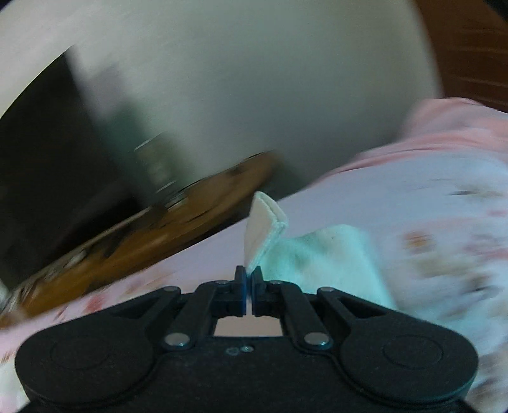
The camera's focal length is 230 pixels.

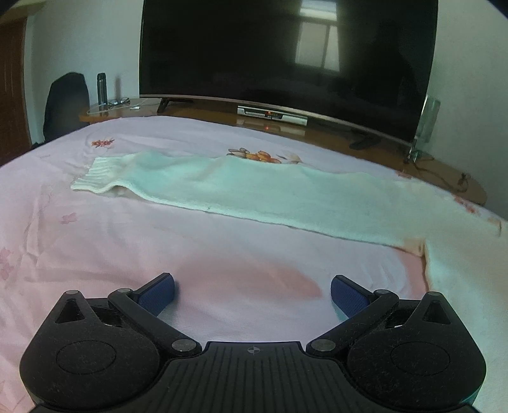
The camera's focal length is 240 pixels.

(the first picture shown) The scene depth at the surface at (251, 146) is 1024 mm.
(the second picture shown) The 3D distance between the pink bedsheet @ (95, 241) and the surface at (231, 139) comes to 262 mm.
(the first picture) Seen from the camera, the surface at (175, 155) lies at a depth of 964 mm.
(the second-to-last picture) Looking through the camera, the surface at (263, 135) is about 1012 mm away.
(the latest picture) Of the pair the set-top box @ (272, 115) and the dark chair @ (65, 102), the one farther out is the dark chair.
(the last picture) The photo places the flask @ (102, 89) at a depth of 1028 mm.
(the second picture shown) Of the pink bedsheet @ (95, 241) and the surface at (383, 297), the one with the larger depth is the pink bedsheet @ (95, 241).
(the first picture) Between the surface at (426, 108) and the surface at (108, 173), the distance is 973 mm.
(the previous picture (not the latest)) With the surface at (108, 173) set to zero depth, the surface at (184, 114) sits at 205 mm.
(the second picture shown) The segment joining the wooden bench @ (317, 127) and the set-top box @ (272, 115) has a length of 178 mm.
